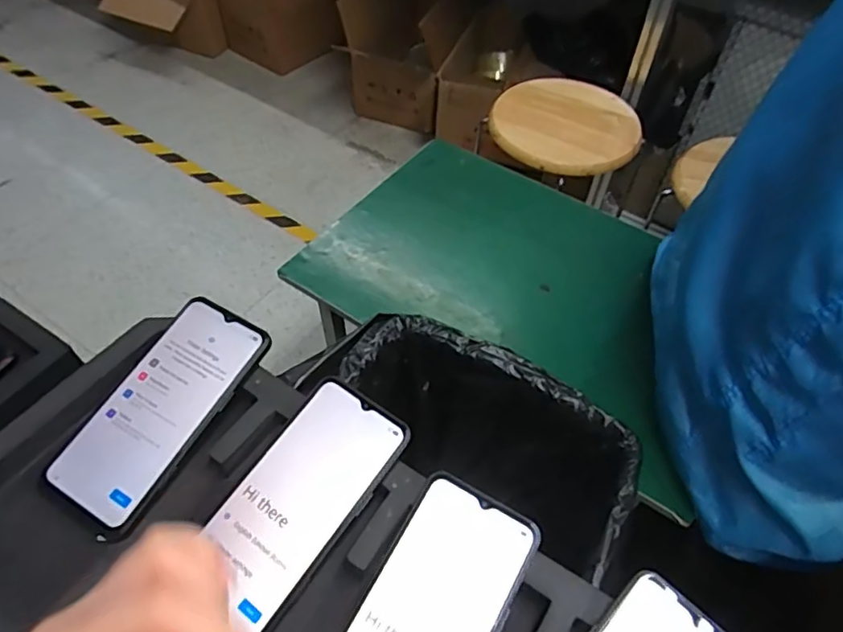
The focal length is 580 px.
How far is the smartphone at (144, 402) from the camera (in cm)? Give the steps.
Opposite edges: (235, 314), (77, 506)
Physical span across the line of sight ≈ 17.2 cm
Span in pixels = √((235 − 77)² + (506 − 314)²) = 249 px
Depth = focal length × physical span ÷ span in pixels = 580 × 17.2 ÷ 249 = 40.1 cm
